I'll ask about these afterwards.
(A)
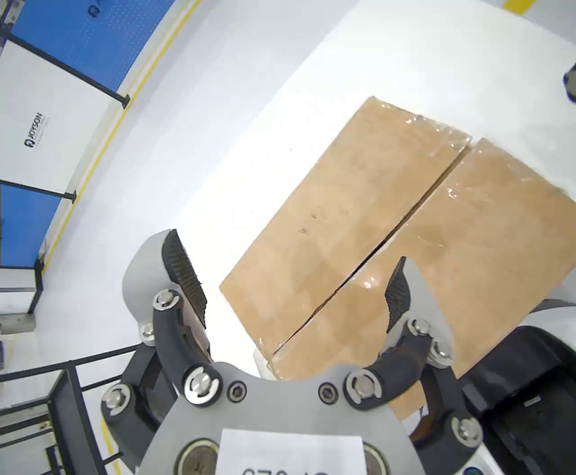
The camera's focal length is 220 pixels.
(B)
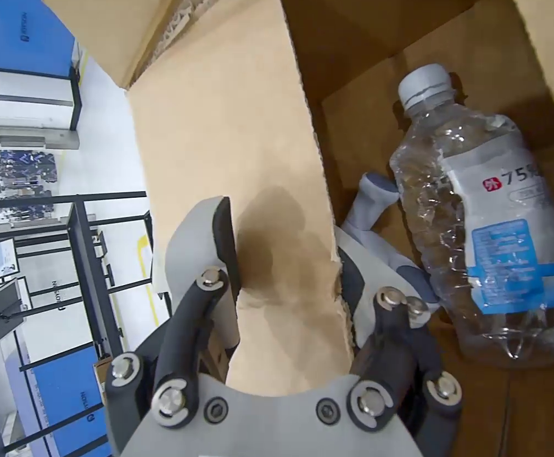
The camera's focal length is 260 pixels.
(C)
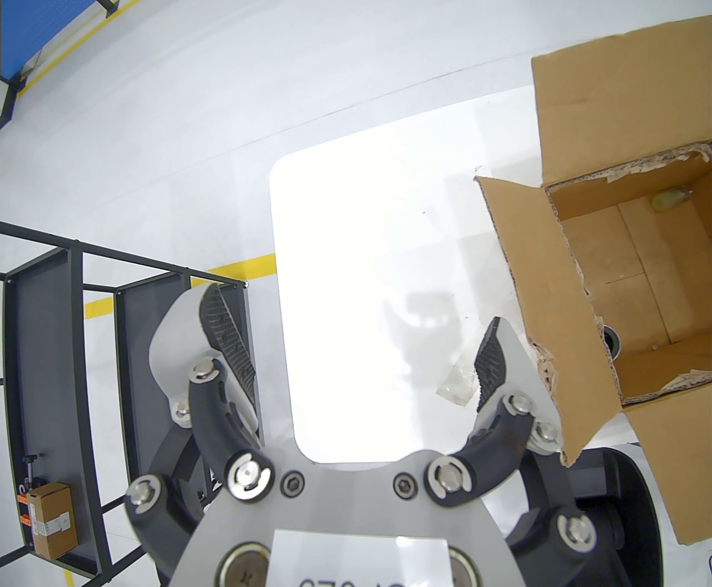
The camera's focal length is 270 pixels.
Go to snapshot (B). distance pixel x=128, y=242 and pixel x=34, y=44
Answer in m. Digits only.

2.399

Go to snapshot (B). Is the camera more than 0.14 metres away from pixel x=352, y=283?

no

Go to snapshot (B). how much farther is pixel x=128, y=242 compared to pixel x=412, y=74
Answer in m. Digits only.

2.484

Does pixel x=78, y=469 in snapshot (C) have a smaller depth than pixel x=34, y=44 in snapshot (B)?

yes

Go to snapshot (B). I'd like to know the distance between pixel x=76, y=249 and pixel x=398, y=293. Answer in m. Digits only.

1.361

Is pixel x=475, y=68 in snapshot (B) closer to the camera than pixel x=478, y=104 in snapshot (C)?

yes

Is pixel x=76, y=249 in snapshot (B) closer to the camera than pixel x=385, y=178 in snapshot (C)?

no

